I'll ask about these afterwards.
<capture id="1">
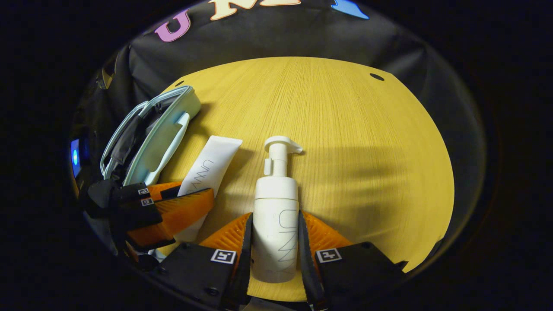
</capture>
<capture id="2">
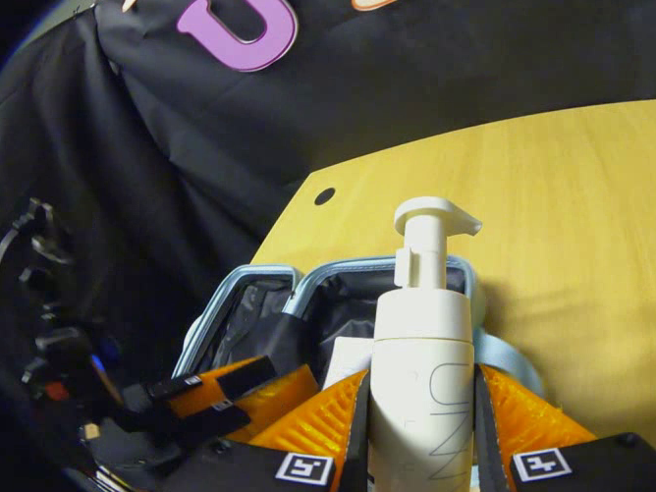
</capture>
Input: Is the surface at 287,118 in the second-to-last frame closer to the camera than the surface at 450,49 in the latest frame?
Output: yes
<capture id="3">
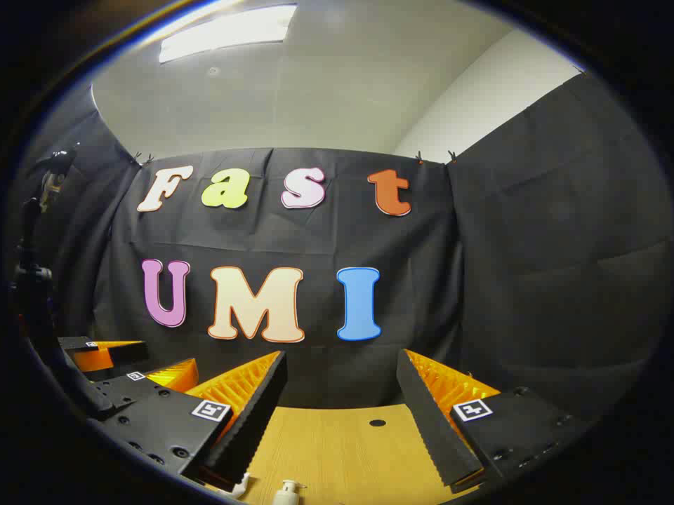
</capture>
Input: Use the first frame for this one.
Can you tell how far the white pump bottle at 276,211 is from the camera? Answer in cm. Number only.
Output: 11.6
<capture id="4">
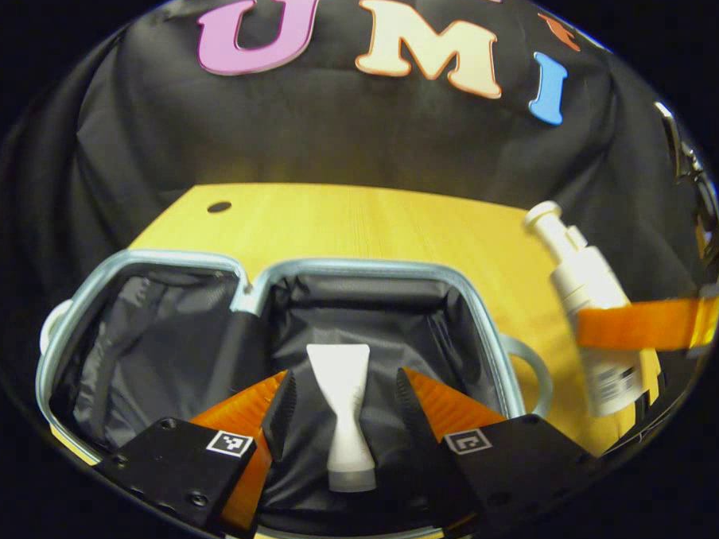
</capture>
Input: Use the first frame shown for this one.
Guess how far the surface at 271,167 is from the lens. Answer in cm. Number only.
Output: 14.4
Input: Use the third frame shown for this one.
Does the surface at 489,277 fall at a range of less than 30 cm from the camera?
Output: no
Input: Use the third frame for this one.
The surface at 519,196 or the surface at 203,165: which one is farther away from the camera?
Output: surface at 203,165
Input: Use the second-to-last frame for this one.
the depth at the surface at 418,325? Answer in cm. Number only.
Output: 82.3
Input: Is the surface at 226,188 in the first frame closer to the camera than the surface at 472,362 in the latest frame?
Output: yes
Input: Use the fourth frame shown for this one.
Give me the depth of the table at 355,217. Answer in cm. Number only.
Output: 50.0
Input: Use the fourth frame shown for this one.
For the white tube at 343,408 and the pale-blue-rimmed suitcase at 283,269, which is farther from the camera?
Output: pale-blue-rimmed suitcase
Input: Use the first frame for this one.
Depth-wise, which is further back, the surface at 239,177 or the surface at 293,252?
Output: surface at 239,177
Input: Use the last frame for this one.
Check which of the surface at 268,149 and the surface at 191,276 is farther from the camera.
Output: surface at 268,149
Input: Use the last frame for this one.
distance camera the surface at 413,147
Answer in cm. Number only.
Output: 53.9
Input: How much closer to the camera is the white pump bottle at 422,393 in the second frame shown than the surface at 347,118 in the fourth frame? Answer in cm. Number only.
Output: 37.3
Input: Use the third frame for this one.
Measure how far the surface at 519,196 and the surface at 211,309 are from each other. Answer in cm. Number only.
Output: 130.7
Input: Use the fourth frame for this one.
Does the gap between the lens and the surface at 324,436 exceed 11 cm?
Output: yes
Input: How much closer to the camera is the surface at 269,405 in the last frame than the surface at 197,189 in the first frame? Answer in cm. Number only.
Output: 5.0
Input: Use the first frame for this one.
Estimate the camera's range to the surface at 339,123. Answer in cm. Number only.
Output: 20.8
